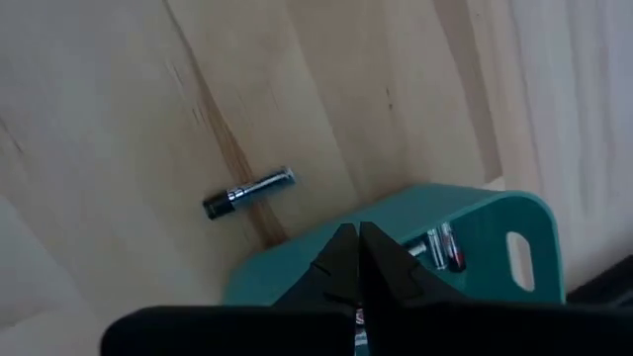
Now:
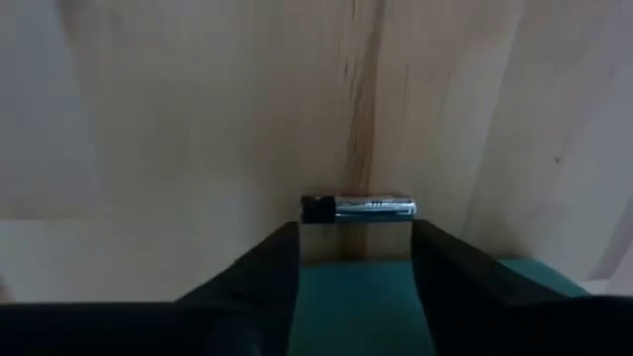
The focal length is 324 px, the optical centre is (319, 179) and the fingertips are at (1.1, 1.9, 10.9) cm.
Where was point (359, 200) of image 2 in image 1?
[247, 185]
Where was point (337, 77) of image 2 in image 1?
[191, 121]
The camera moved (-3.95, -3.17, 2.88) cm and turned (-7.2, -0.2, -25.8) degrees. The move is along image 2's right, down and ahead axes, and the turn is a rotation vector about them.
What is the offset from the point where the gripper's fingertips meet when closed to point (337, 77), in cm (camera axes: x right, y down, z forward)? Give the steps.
Same point in image 1: (191, 121)
Lens distortion: small
Without the rotation = (191, 121) rotated by (7.2, 0.2, 25.8) degrees = (236, 27)
Disparity in x = 236 − 337 = -101 px
Pixels from centre = 236 − 319 = -83 px
Depth = (focal length × move right − pixels from centre × move ahead) ÷ disparity = (324 × (-3.95) − (-83) × 2.88) ÷ (-101) = (-1279.8 − (-239.04)) ÷ (-101) = -1040.76 ÷ (-101) = 10.3 cm
Right of the camera = (x − centre x) × depth ÷ focal length = (337 − 319) × 10.3 ÷ 324 = 0.6 cm
Down from the camera = (y − centre y) × depth ÷ focal length = (77 − 179) × 10.3 ÷ 324 = -3.2 cm
From the fingertips = (right, down, depth) − fingertips = (0.6, -3.2, 10.3) − (1.1, 1.9, 10.9) = (-0.5, -5.1, -0.6) cm
Is that point where the fingertips would close? no
